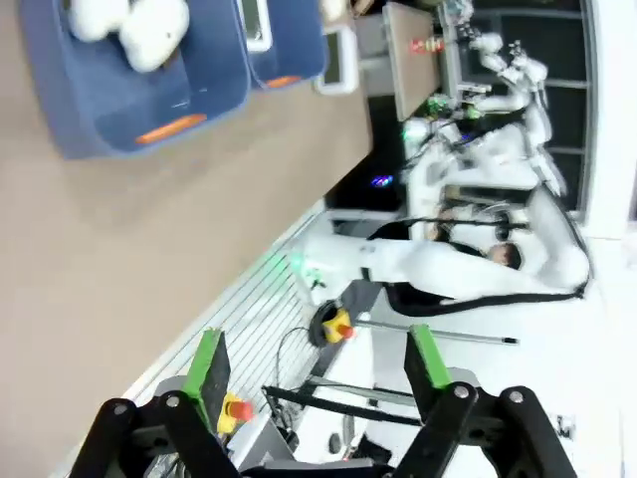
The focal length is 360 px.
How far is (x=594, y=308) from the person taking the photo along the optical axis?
2.63 m

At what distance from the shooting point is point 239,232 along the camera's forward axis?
20.10 inches

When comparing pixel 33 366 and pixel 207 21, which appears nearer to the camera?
pixel 33 366

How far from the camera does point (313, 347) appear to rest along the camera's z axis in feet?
3.46

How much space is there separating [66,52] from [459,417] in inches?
11.37

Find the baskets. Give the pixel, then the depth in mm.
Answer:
(294,45), 505 mm

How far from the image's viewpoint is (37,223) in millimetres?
252

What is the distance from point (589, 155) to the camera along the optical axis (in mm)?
3377

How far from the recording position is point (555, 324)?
267.2 centimetres

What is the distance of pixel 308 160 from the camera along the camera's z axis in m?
0.67

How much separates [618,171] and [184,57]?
4.46 meters

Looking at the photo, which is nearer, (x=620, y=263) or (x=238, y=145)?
(x=238, y=145)

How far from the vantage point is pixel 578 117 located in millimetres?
3310

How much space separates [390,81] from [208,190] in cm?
172.9

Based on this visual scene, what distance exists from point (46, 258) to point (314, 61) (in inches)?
17.59

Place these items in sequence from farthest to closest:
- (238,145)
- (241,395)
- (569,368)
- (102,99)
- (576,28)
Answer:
1. (576,28)
2. (569,368)
3. (241,395)
4. (238,145)
5. (102,99)

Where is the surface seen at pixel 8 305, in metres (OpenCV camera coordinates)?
(-0.269, 0.053, 0.227)

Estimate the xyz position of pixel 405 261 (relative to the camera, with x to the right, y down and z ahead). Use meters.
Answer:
(0.208, 0.040, 0.842)
